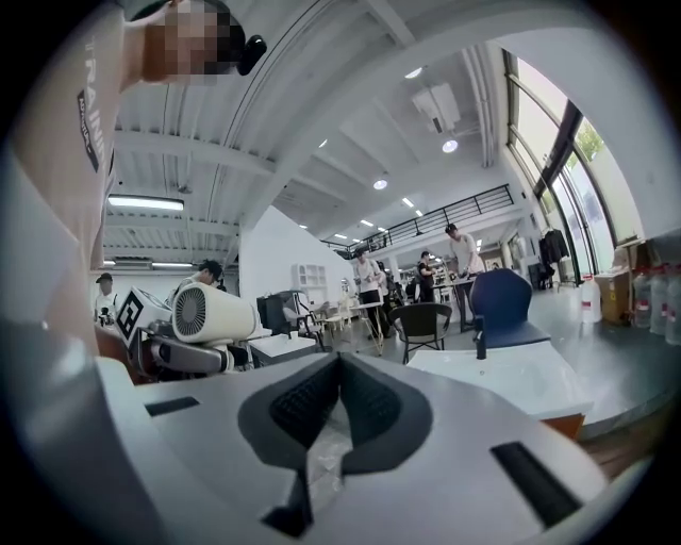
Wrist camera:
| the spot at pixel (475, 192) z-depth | 4.740 m. |
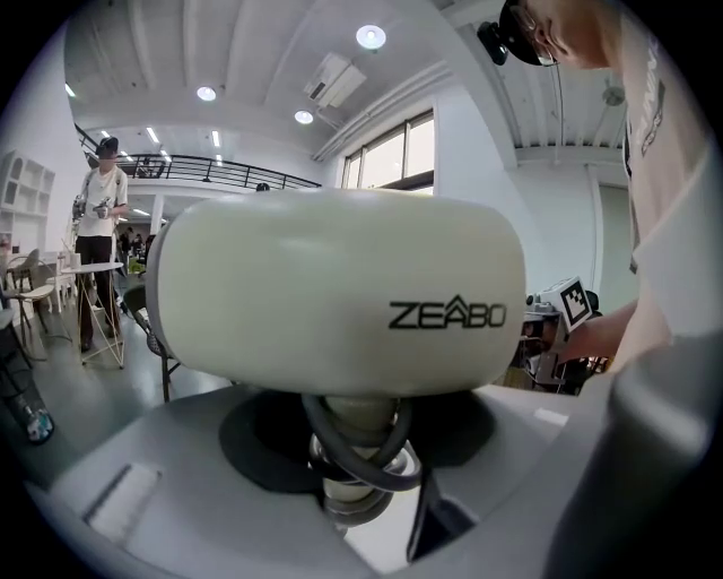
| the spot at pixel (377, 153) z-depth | 4.301 m. |
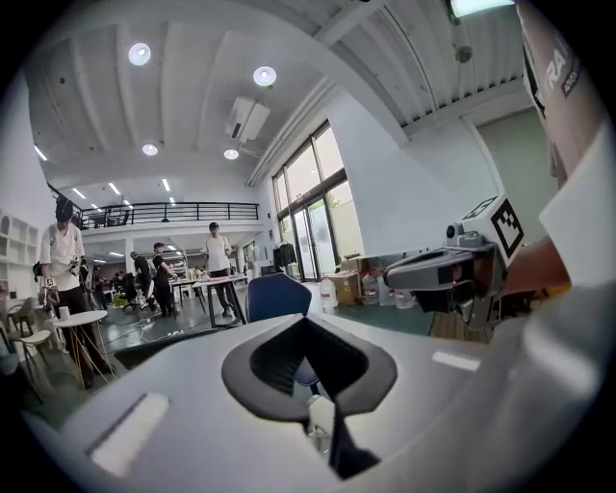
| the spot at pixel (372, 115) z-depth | 1.359 m. |
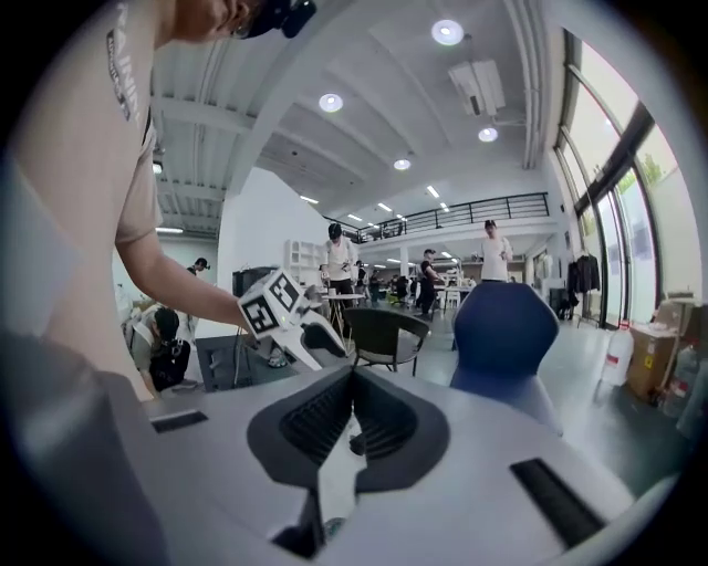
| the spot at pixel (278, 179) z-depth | 3.652 m. |
